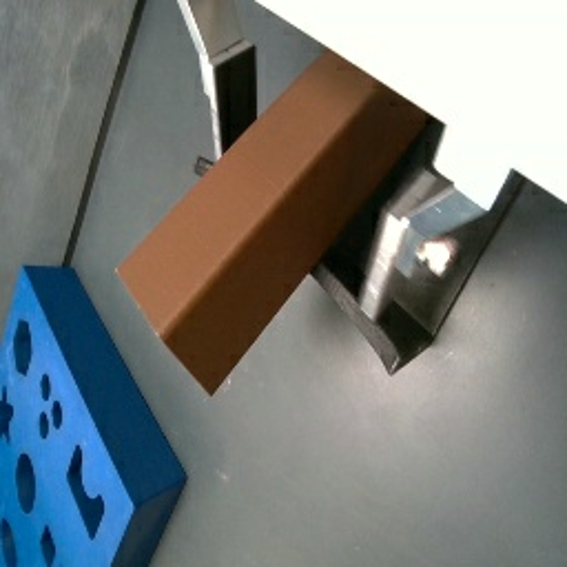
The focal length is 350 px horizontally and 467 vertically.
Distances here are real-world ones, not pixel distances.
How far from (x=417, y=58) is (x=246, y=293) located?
7.5 centimetres

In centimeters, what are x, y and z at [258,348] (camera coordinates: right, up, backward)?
(-1.3, -3.3, -24.4)

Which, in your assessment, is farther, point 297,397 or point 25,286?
point 25,286

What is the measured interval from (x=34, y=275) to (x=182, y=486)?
217 millimetres

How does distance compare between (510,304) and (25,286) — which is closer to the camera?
(510,304)

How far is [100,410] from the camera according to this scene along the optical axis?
0.909ft

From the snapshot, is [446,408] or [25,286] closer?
[446,408]

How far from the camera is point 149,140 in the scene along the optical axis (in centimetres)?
31.2

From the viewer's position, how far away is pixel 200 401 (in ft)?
0.897

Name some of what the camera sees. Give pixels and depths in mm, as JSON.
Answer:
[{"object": "board", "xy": [67, 455], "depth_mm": 286}, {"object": "dark fixture", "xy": [421, 311], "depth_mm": 179}]

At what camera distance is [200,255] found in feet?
0.357

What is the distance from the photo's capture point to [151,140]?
31.0 cm

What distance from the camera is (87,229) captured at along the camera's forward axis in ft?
1.202

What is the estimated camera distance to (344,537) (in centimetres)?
20.7

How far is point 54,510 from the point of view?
29.7 cm

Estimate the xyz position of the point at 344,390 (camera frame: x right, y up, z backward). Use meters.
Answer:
(0.041, -0.048, -0.209)

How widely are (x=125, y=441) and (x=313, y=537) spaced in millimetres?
153

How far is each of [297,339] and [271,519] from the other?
9.6 cm
